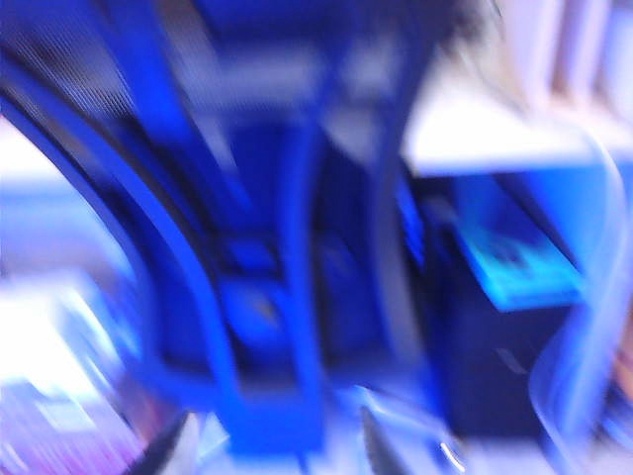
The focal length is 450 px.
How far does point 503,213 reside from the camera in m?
0.99

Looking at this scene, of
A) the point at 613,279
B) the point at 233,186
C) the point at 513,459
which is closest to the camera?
the point at 233,186

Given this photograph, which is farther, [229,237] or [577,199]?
[577,199]

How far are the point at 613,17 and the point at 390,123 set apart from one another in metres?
0.43

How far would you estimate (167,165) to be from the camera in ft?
1.56

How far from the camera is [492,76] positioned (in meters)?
0.89

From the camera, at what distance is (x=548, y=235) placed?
0.91 metres

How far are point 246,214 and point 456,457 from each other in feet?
2.77

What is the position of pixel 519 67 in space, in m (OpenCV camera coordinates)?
(0.314, -0.267, 0.718)

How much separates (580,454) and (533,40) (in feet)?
2.97

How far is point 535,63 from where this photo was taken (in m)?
0.66

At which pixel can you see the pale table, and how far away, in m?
(495,139), 0.647 m

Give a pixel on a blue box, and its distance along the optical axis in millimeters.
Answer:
[514,261], 840 millimeters

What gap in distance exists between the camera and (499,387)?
0.94 meters

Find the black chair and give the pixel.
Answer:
(287, 248)

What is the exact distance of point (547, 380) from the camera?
0.91m

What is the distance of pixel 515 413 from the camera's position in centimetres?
97.8

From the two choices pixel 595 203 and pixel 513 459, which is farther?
pixel 513 459

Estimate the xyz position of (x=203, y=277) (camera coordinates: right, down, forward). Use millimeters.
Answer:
(-133, 46, 502)
